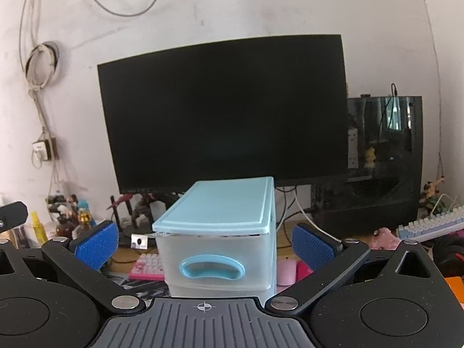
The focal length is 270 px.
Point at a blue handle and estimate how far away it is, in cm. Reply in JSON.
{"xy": [212, 268], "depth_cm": 35.8}
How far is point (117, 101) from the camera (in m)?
0.627
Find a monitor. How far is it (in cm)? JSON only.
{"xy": [223, 112], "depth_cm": 59.7}
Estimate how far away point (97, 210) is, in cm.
107.6
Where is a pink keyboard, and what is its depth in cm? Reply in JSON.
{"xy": [149, 265], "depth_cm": 70.8}
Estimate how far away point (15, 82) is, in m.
1.023
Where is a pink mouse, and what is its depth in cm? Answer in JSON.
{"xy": [287, 272], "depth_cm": 61.2}
